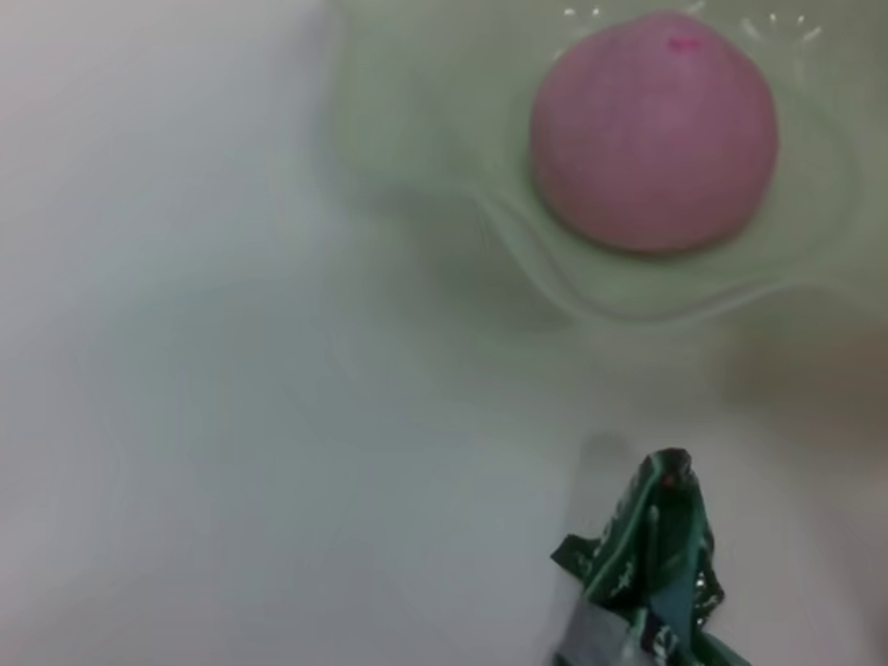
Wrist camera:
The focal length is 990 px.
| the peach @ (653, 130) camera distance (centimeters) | 25 |
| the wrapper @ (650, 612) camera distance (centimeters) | 20 |
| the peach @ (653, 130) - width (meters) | 0.06 |
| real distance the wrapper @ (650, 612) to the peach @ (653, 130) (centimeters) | 12 |
